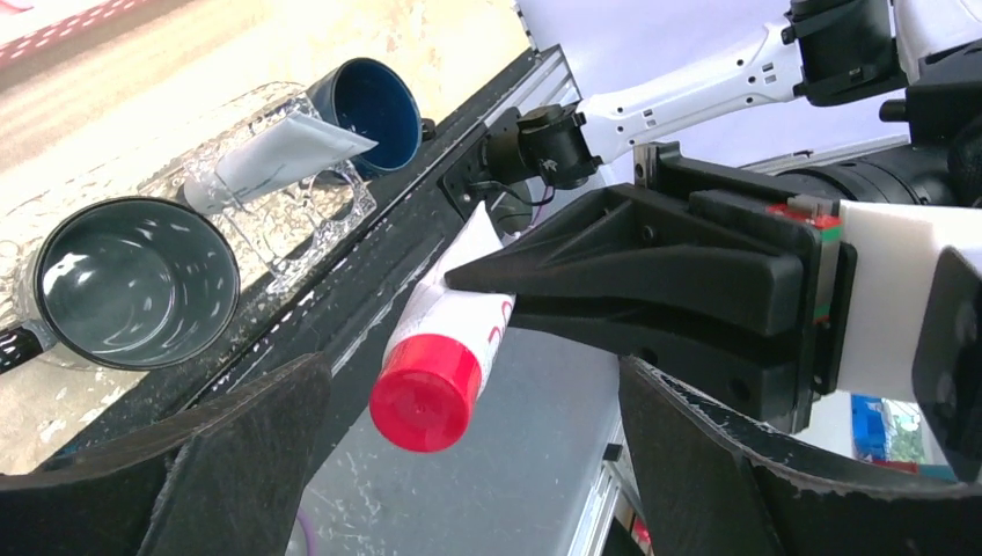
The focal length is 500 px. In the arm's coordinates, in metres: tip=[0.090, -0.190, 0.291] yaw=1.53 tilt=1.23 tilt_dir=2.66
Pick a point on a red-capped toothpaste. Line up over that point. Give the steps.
Red-capped toothpaste: pixel (449, 330)
Going straight down, the gripper lands at: (472, 362)
Gap right in the picture ~ -0.010 m
Gap up in the picture ~ 0.009 m
Picture right, in the arm's axes = (cos(yaw), sin(yaw)) = (cos(1.53), sin(1.53)) = (0.041, 0.999)
Picture up, in the arm's axes = (-sin(yaw), cos(yaw)) = (-0.999, 0.041)
Move = gap right * picture right + gap up * picture up = -0.010 * (0.041, 0.999) + 0.009 * (-0.999, 0.041) = (-0.009, -0.010) m
Goal = tip + move = (0.090, -0.190) + (-0.009, -0.010) = (0.081, -0.200) m
Distance to move = sqrt((-0.009)**2 + (-0.010)**2) = 0.013 m
Lined up before the move (within 0.02 m)? 0.013 < 0.02, so yes
